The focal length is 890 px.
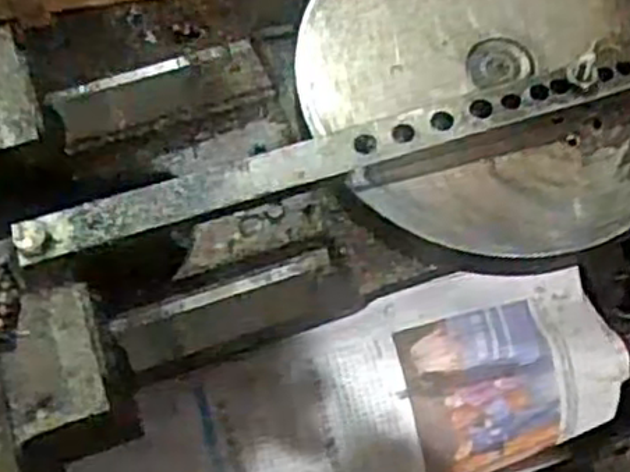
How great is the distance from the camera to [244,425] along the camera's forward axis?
18.38 inches

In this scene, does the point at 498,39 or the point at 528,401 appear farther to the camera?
the point at 528,401

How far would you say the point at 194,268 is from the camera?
426 mm

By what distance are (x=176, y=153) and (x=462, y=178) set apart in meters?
0.146

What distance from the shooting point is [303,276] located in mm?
390

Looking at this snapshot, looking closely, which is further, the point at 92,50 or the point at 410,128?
the point at 92,50

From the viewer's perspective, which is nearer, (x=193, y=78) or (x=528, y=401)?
(x=193, y=78)

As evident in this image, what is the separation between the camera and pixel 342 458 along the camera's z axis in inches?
18.60

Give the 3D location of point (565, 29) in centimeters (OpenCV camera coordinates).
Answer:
(11.9, -9.8, 42.2)

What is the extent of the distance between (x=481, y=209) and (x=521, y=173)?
0.026 meters

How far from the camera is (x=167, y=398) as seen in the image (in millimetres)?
461

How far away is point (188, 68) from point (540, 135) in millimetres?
169

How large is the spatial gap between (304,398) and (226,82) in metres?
0.167

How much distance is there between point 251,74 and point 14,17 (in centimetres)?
22.3

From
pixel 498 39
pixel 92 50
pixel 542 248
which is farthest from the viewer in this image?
pixel 92 50

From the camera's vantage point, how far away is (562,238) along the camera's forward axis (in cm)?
38.2

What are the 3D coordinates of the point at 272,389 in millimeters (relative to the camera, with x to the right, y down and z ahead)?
(-22, 80, 468)

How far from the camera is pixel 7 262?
0.376 metres

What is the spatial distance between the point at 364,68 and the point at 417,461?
8.34 inches

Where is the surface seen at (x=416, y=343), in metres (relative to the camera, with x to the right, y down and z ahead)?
(0.054, 0.058, 0.477)

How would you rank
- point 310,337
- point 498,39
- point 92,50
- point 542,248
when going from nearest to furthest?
point 542,248
point 498,39
point 310,337
point 92,50

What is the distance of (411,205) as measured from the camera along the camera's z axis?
1.265ft

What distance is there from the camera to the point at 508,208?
0.387 meters
